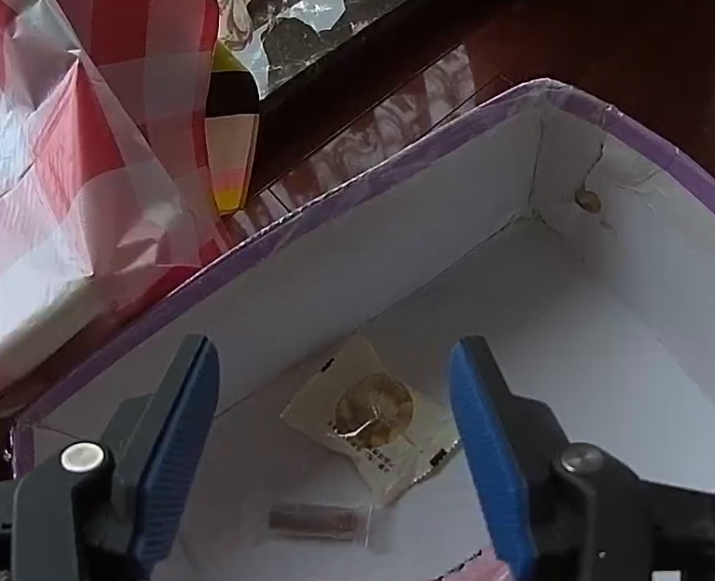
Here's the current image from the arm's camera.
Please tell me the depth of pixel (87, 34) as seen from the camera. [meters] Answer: 0.350 meters
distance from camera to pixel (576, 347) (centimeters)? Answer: 30.3 centimeters
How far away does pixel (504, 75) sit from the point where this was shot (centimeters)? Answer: 105.2 centimeters
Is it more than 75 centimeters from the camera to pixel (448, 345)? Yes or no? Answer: no
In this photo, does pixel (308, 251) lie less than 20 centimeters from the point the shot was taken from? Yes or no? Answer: no
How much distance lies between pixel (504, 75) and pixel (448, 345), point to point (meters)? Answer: 0.893 meters
